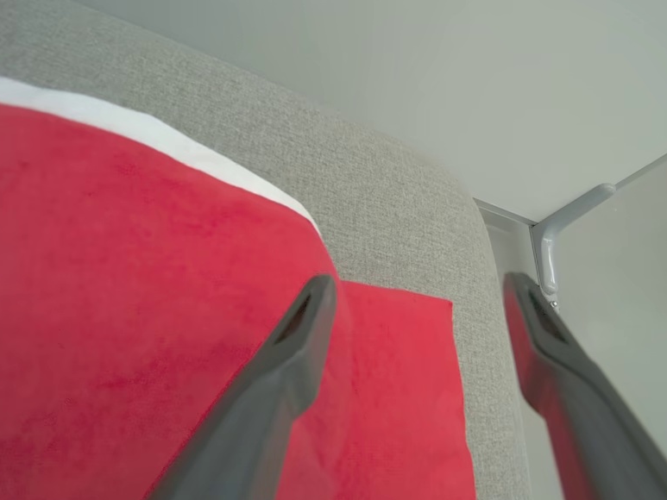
Operator: Does the camera see the spot at (341, 61) from a shorter distance than the spot at (582, 180)?
Robot: yep
Operator: From the camera's viewpoint, is the spot at (431, 21) closer in than the spot at (459, 399)?
Robot: nope
Operator: Find the distance between the spot at (628, 76) and the spot at (190, 29).
Robot: about 557 millimeters
Operator: Estimate how far from the lens the spot at (666, 42) is.
Robot: about 463 millimeters
